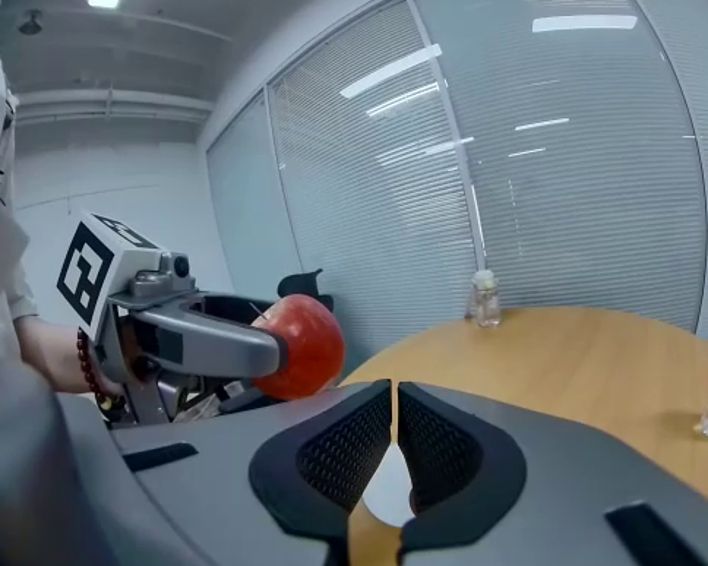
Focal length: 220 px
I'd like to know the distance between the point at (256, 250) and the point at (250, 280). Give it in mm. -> 293 mm
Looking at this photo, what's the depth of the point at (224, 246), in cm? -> 196.6 cm
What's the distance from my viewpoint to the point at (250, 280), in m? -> 1.819 m
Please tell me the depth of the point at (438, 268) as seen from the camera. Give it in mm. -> 929 mm
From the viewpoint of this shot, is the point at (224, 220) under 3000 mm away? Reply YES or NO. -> YES
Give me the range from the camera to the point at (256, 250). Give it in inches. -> 65.4 in
